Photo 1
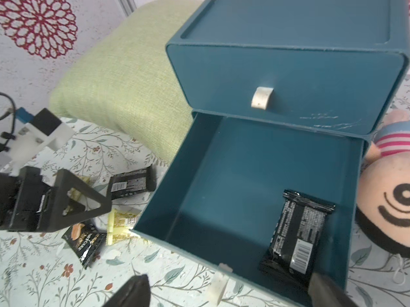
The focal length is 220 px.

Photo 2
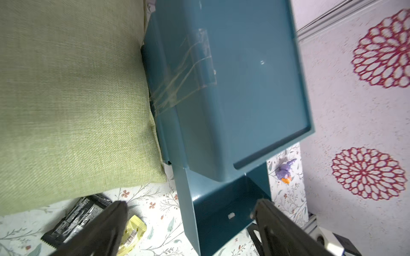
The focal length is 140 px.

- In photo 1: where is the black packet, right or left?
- right
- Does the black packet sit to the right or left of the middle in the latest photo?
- left
